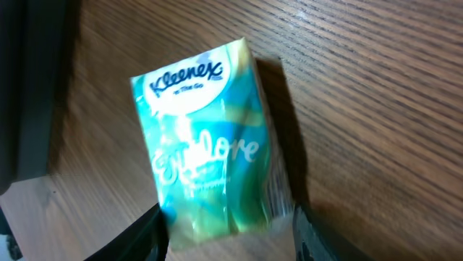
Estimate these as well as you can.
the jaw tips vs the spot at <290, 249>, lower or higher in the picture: higher
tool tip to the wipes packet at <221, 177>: 0.9 inches
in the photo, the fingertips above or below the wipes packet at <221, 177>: below
